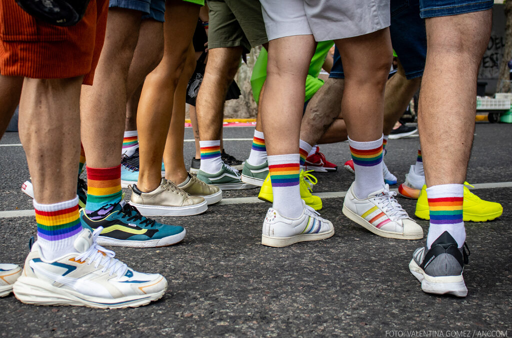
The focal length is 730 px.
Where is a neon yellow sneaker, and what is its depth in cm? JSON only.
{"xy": [468, 207], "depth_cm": 207.8}
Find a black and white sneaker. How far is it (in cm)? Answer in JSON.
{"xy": [441, 267], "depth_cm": 152.0}
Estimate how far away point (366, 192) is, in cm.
199.8
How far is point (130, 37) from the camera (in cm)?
177.0
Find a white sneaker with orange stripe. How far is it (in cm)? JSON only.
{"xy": [381, 215], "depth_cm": 193.8}
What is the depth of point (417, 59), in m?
2.361
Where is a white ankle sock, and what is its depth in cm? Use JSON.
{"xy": [446, 212], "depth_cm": 155.0}
